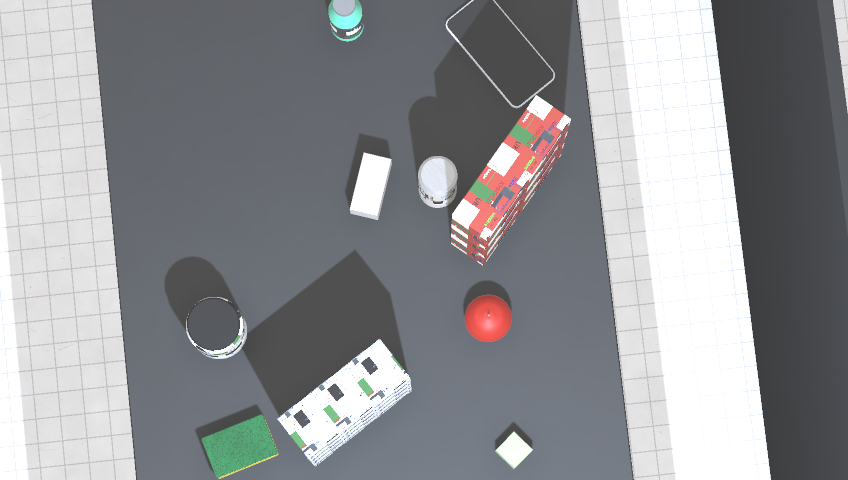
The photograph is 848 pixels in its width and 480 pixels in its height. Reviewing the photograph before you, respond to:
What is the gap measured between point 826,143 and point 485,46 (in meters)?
0.56

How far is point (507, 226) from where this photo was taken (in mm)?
3669

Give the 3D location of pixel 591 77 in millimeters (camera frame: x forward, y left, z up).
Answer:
(4446, -278, 269)

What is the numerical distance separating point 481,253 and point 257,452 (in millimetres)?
411

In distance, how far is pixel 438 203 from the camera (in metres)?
3.70

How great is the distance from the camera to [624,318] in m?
4.39

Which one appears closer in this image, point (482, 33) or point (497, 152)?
point (497, 152)

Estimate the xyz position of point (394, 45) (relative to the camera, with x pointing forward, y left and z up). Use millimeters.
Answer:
(3776, 42, 274)

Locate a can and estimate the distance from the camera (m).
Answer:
(437, 181), 3.614 m

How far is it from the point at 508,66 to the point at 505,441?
1.732 ft

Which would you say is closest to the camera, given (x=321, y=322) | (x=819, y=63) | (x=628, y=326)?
(x=819, y=63)

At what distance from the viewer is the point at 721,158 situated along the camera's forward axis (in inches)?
174.28

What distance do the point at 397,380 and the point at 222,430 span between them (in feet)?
1.03

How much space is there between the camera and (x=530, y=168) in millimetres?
3460

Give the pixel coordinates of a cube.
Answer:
(513,450)

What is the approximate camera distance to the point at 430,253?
12.258 feet

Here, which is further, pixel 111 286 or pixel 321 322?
pixel 111 286

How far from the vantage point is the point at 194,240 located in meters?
3.74

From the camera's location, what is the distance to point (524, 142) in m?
3.46
